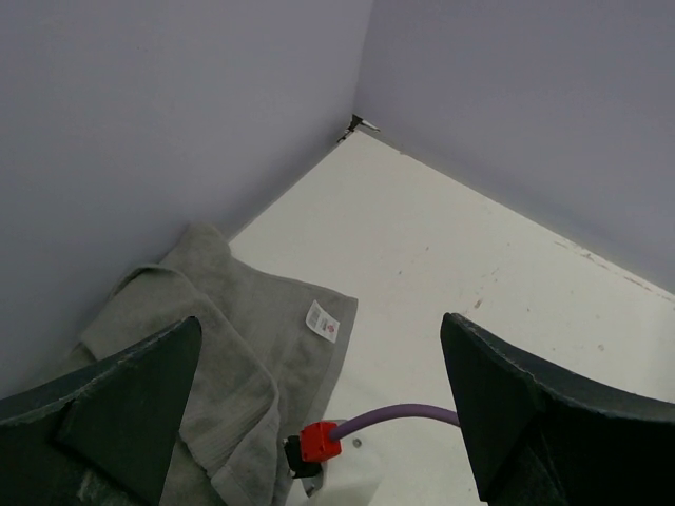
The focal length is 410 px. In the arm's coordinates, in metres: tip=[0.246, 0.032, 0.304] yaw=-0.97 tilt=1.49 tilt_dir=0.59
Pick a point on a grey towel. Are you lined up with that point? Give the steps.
Grey towel: at (266, 376)
Spot straight below the gripper: (291, 473)
Error right in the picture ≈ -0.030 m
Error up in the picture ≈ 0.076 m
Picture right, in the arm's axes = (cos(yaw), sin(yaw)) = (cos(-0.97), sin(-0.97)) = (0.565, -0.825)
Picture up, in the arm's axes = (-sin(yaw), cos(yaw)) = (0.825, 0.565)
Move = error right · picture right + error up · picture up = -0.030 · (0.565, -0.825) + 0.076 · (0.825, 0.565) = (0.046, 0.068) m
Target = tip + move = (0.246, 0.032) + (0.046, 0.068) = (0.292, 0.100) m
Distance to move = √(0.046² + 0.068²) = 0.082 m
Lined up (within 0.02 m)? 0.082 ≥ 0.02, so no
